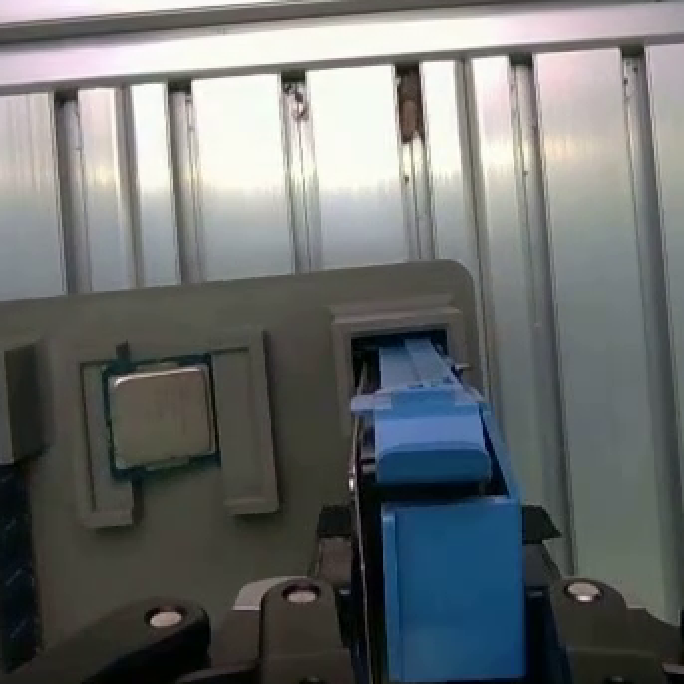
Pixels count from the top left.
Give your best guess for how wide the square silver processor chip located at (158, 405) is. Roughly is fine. 0.03 m.
